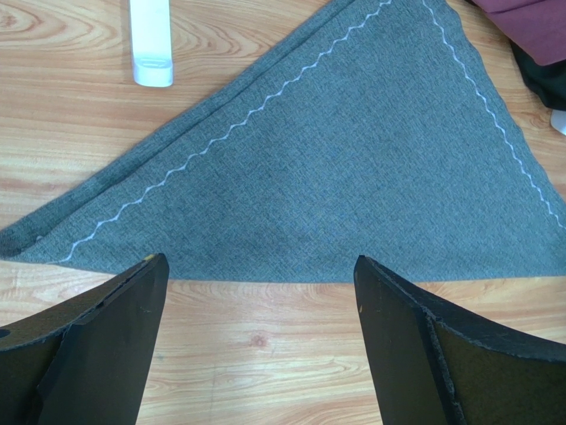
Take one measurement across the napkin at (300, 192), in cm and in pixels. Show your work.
Real size ≈ 23.9 cm
Edge pixels: (300, 26), (300, 282)
Apparent size = 282 − 26 = 256 px
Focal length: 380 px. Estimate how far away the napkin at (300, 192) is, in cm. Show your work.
Distance from the camera = focal length × real size / apparent size = 380 × 23.9 / 256 = 35.5 cm
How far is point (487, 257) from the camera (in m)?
0.443
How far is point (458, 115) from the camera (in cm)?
41.7
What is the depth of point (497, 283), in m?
0.452
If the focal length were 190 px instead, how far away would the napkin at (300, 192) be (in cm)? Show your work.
Distance from the camera = focal length × real size / apparent size = 190 × 23.9 / 256 = 17.7 cm
